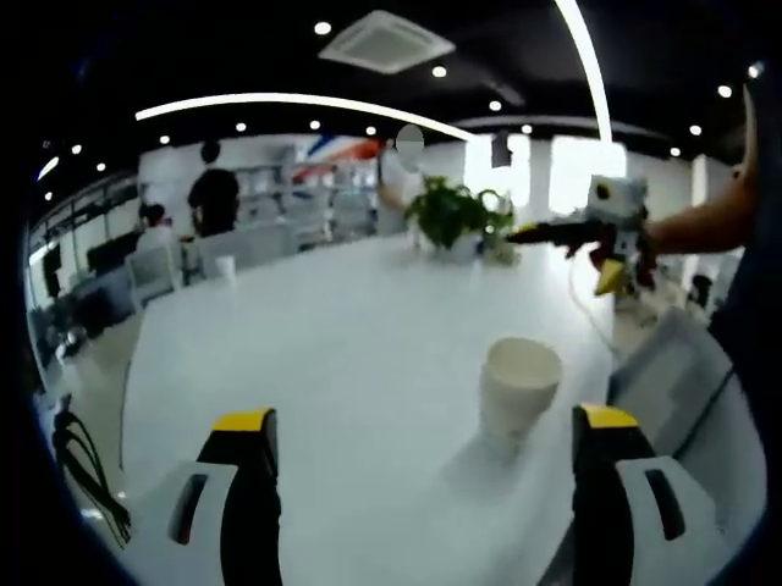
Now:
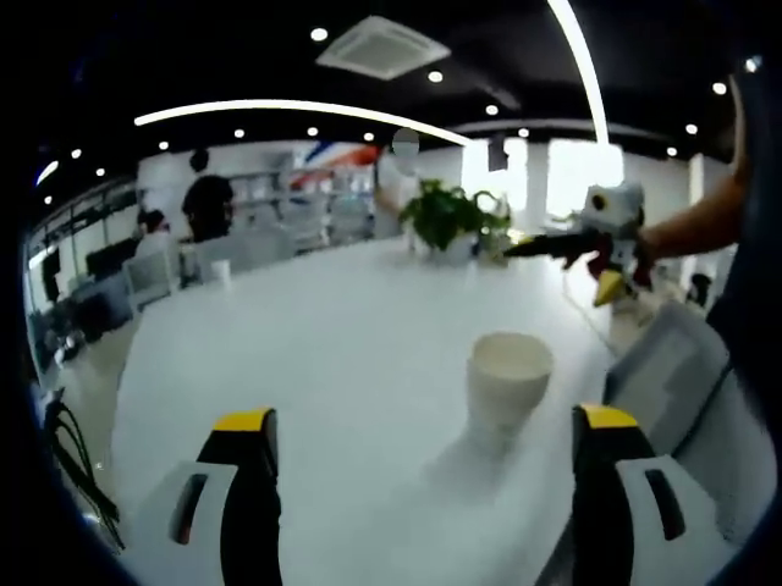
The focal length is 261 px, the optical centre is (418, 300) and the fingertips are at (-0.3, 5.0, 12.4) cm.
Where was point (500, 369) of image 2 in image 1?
[513, 378]
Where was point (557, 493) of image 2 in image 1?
[558, 494]
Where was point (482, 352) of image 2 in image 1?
[495, 359]
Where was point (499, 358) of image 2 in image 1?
[512, 367]
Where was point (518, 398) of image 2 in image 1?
[529, 405]
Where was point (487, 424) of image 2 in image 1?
[499, 430]
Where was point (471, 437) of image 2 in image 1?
[482, 441]
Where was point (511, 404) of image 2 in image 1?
[522, 411]
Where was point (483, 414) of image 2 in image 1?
[495, 420]
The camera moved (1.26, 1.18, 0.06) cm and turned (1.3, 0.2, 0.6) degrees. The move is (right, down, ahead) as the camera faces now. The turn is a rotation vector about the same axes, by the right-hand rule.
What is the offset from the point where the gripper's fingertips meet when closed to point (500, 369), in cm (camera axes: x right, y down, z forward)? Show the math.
In image 1: (513, 378)
Lens distortion: too large to triangulate
Depth by eye ~ 19.6 cm
Right of the camera ~ 6.5 cm
Down from the camera ~ 5.5 cm
Offset = (right, down, depth) - fingertips = (6.5, 5.5, 19.6) - (-0.3, 5.0, 12.4) = (6.8, 0.5, 7.2) cm
Would the fingertips close on that exact spot? no
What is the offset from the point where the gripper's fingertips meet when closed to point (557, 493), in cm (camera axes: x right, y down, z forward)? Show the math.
In image 1: (558, 494)
Lens distortion: too large to triangulate
Depth by eye ~ 16.7 cm
Right of the camera ~ 13.0 cm
Down from the camera ~ 18.1 cm
Offset = (right, down, depth) - fingertips = (13.0, 18.1, 16.7) - (-0.3, 5.0, 12.4) = (13.3, 13.1, 4.3) cm
Would the fingertips close on that exact spot? no
